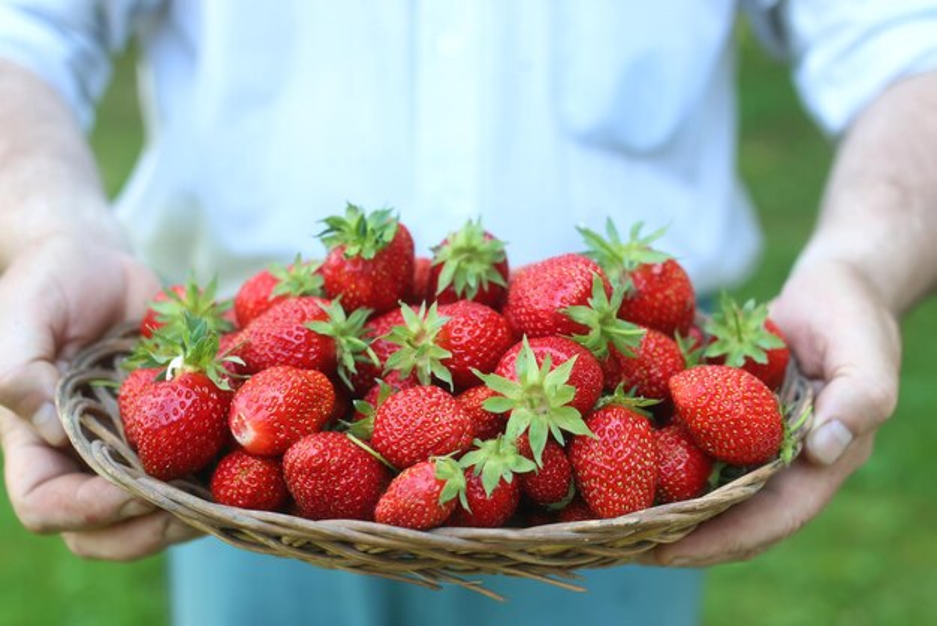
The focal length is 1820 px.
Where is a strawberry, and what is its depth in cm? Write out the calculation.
Location: (180, 400)
Endpoints: (174, 478), (187, 313)
Size in pixels = √((187 − 174)² + (478 − 313)²) = 166 px
True size ≈ 6.9 cm
Distance from the camera = focal length × true size / size in pixels = 1820 × 6.9 / 166 = 75.7 cm
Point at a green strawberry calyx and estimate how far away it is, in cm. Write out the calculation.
Location: (536, 400)
Endpoints: (515, 363), (563, 442)
Size in pixels = √((563 − 515)² + (442 − 363)²) = 92 px
True size ≈ 3.7 cm
Distance from the camera = focal length × true size / size in pixels = 1820 × 3.7 / 92 = 73.2 cm
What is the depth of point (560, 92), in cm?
94.2
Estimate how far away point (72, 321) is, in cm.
84.5
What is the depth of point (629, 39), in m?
0.943
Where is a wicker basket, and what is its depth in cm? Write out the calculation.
Location: (380, 538)
Endpoints: (75, 448), (758, 490)
Size in pixels = √((758 − 75)² + (490 − 448)²) = 684 px
True size ≈ 26.9 cm
Distance from the camera = focal length × true size / size in pixels = 1820 × 26.9 / 684 = 71.6 cm
